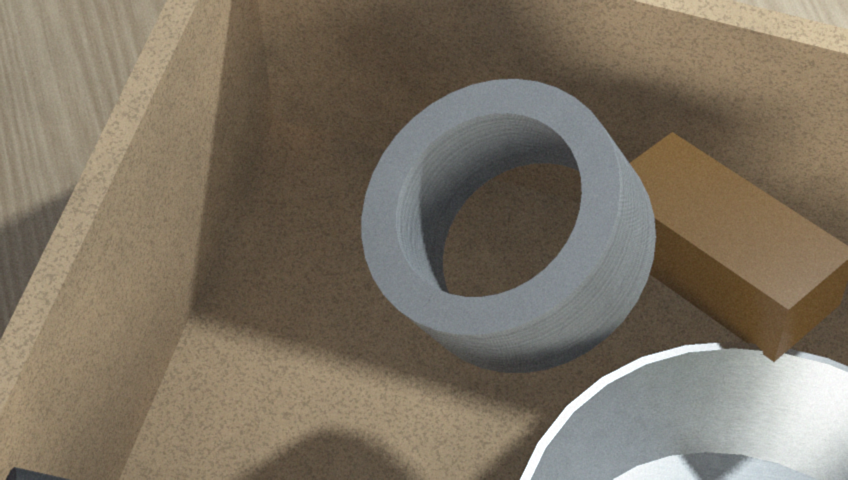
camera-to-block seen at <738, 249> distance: 64.1 centimetres
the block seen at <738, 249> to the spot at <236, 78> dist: 25.3 centimetres
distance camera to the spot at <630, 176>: 62.9 centimetres
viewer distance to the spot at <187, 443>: 75.9 centimetres
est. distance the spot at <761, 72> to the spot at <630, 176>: 10.0 centimetres
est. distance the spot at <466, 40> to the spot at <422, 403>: 17.0 centimetres
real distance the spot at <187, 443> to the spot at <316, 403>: 6.2 centimetres
